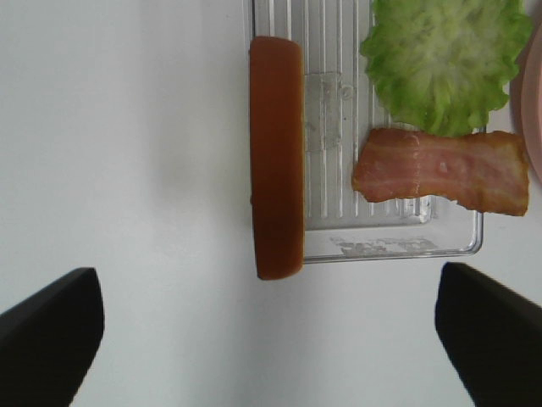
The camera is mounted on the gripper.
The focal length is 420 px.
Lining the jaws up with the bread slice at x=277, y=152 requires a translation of 0.3 centimetres right and 3.1 centimetres up.
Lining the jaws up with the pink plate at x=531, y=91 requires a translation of 17.3 centimetres right and 3.2 centimetres up.
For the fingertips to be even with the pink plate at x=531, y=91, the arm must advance 17.4 centimetres.
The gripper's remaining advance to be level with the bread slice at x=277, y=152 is 3.9 centimetres.
